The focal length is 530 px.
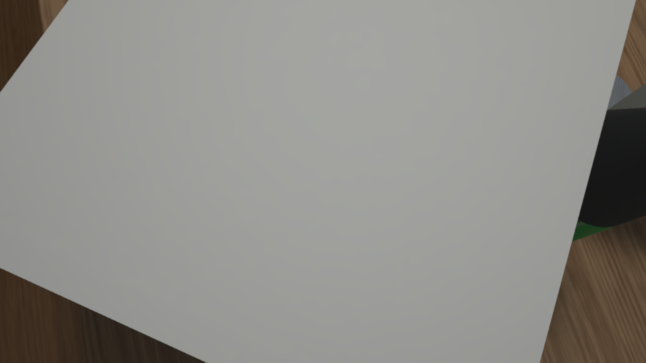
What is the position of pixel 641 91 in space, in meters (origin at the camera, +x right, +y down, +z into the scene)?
(0.258, -0.073, 0.427)

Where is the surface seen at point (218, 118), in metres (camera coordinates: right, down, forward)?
(-0.054, -0.032, 0.270)

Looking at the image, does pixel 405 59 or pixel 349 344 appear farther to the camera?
pixel 405 59

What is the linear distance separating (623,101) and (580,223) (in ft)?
0.459

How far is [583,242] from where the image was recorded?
53.6 centimetres

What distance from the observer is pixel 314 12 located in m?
0.297

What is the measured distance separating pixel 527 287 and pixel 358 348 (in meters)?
0.090

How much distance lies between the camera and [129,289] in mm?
239

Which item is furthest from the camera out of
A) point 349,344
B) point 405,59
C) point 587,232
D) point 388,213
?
point 587,232

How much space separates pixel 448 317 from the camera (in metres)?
0.253

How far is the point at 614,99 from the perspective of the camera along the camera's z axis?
552mm

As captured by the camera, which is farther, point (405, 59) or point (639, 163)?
point (639, 163)

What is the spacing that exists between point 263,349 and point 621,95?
49.4 centimetres

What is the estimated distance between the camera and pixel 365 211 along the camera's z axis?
0.867 feet

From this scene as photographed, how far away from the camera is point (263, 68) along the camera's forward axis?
282 mm

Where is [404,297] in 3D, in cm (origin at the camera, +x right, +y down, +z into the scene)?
(3.9, 5.6, 25.3)

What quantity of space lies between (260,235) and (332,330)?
0.183ft

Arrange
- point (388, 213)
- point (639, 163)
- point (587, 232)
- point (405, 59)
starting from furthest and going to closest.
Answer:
point (587, 232) > point (639, 163) > point (405, 59) > point (388, 213)

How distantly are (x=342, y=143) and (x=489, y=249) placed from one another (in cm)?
9.2

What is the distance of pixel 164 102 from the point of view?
26.9 centimetres

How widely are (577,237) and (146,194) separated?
32.6 cm

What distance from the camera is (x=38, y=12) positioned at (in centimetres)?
138.4
